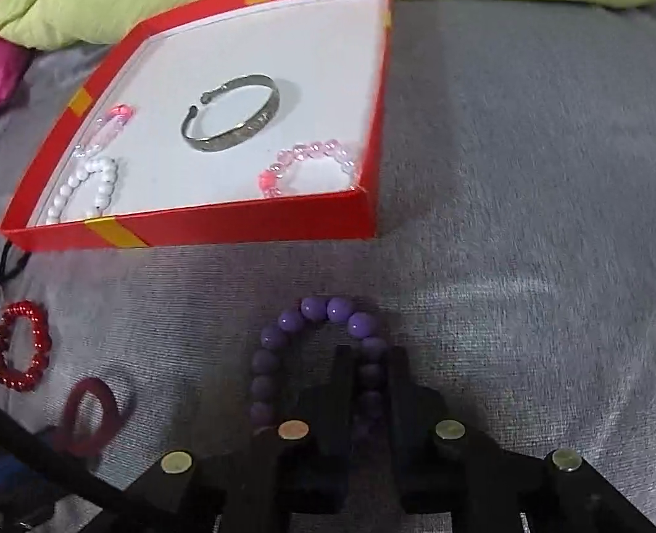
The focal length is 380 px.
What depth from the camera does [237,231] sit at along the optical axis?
157mm

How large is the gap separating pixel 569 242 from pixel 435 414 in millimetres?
98

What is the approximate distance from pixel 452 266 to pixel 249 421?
0.095 metres

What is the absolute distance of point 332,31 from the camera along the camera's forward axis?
0.786 ft

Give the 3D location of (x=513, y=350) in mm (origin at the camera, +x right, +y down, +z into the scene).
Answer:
(64, 30, 119)

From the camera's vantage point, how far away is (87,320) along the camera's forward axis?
0.549ft

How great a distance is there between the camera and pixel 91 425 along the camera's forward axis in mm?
139

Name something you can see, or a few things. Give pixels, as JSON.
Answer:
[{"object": "purple round-bead bracelet", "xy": [322, 353]}]

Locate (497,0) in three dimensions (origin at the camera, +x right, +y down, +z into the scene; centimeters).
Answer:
(14.3, -23.6, 25.0)

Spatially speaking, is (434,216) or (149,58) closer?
(434,216)

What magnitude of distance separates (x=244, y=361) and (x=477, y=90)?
0.187 metres

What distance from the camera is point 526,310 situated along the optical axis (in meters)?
0.124

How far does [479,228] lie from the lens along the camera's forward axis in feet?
0.474

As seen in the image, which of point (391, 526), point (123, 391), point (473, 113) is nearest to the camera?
point (391, 526)

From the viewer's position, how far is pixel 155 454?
12.8 centimetres

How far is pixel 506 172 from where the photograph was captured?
0.514ft

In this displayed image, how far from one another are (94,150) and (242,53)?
0.440 ft

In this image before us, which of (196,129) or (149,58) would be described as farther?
(149,58)
